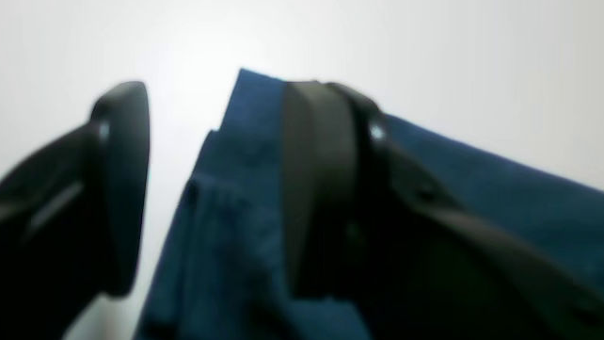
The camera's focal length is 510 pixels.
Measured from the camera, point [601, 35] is 25.7 centimeters away.
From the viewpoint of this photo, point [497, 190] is 21.6 centimeters away.
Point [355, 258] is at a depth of 9.8 centimeters.
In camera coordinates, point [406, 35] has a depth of 23.0 centimeters.
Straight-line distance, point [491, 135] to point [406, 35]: 5.5 centimeters.
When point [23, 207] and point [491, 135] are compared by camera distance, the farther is point [491, 135].
